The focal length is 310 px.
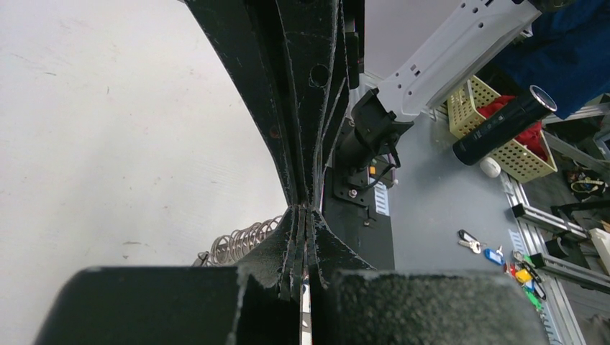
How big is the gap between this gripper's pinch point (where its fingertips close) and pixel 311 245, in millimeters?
55

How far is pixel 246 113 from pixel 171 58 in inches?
6.12

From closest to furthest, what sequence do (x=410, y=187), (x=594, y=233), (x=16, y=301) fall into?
1. (x=16, y=301)
2. (x=410, y=187)
3. (x=594, y=233)

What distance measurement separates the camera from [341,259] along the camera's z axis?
0.08 meters

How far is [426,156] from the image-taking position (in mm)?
700

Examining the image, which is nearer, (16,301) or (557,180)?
(16,301)

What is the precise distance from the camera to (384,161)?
61.6 centimetres

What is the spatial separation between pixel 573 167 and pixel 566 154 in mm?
228

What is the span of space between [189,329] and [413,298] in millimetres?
22

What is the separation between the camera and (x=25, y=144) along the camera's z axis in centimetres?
35.5

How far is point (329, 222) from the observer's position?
484mm

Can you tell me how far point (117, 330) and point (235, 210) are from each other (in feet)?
1.33

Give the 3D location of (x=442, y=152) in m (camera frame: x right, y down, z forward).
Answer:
(0.315, -0.054, 0.739)

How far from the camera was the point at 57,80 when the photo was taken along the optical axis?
16.23 inches

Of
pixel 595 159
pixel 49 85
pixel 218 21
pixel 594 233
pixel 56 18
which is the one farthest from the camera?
pixel 595 159

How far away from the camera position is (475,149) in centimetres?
72.4

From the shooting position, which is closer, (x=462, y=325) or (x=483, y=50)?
(x=462, y=325)

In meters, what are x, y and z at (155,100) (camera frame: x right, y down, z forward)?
(-0.228, -0.110, 0.462)

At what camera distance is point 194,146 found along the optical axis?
451 mm

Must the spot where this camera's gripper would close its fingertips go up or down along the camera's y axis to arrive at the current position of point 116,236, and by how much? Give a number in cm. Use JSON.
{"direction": "down", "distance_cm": 5.1}

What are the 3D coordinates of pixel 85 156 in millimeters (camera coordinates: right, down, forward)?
(-273, -23, 376)

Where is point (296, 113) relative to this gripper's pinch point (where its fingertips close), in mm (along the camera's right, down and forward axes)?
(-4, -44, -19)

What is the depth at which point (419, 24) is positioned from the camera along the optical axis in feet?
2.28

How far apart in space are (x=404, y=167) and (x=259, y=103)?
55.0 centimetres

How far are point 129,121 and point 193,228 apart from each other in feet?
0.59

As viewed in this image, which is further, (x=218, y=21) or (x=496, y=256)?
(x=496, y=256)

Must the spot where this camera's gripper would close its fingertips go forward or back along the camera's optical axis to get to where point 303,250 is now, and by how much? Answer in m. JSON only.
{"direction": "back", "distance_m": 0.055}
